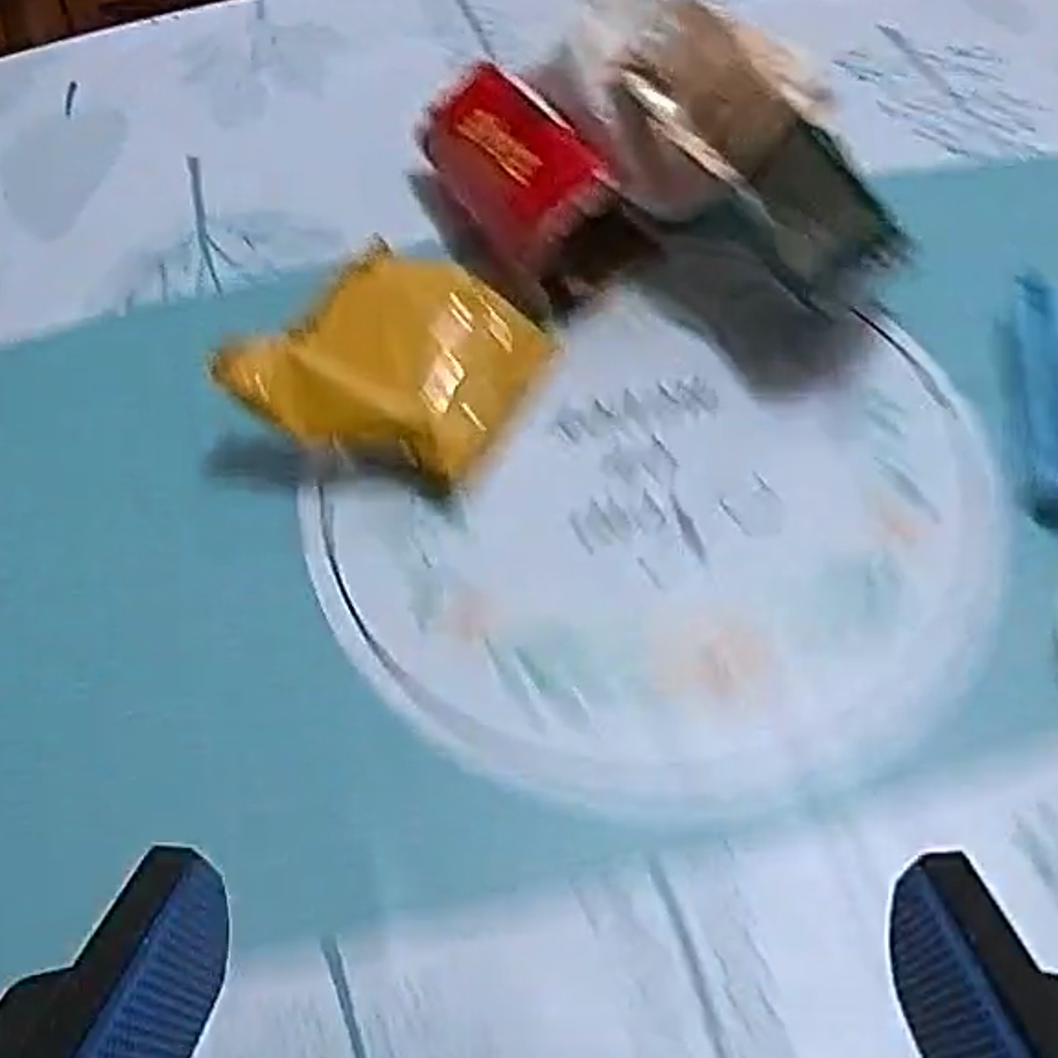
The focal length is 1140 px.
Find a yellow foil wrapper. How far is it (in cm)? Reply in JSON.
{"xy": [413, 364], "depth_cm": 34.5}
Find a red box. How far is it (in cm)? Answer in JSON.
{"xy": [517, 164], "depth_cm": 37.0}
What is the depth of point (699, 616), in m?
0.322
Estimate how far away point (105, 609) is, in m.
0.323
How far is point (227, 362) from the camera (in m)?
0.326
